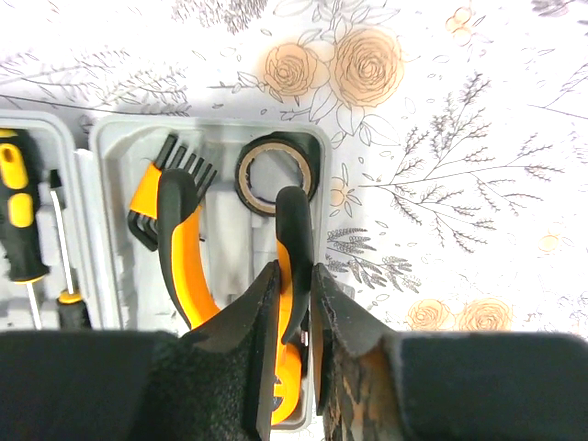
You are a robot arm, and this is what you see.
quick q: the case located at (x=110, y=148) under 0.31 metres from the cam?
yes
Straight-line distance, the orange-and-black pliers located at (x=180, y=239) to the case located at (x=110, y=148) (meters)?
0.095 metres
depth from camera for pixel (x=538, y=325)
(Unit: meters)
0.243 metres
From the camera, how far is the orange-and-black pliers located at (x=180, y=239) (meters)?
0.130 metres
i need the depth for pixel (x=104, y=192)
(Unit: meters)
0.188 metres
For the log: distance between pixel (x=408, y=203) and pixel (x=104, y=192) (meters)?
0.170 metres
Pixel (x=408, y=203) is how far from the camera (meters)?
0.213 metres
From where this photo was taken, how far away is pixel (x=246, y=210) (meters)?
0.197 metres
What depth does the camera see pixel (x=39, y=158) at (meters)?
0.192 metres
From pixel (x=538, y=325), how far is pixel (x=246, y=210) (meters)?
0.212 metres
